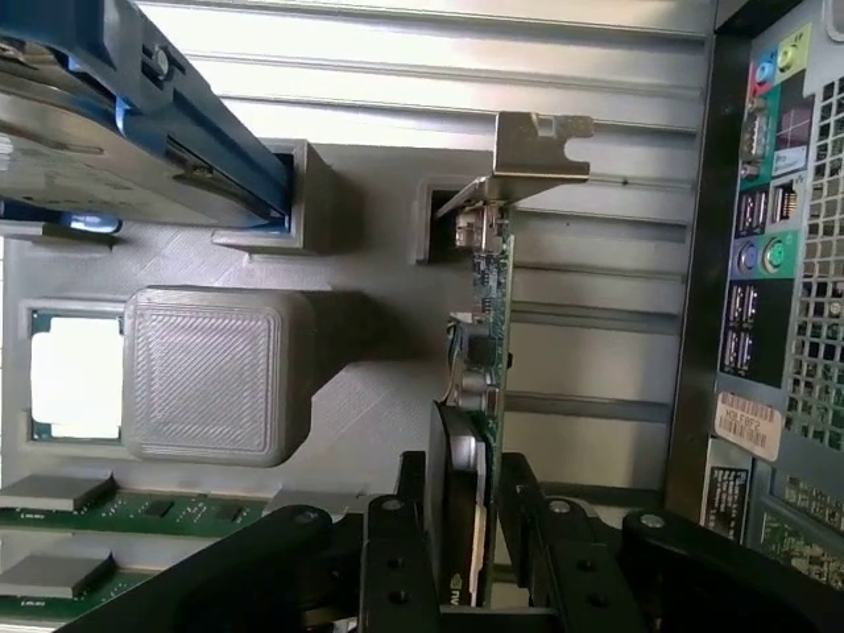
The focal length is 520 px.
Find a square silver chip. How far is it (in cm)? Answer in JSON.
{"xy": [73, 376], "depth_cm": 21.1}
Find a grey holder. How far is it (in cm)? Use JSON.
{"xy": [356, 396], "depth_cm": 22.5}
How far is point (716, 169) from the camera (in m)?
0.20
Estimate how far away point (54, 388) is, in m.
0.21
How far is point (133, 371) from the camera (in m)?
0.08
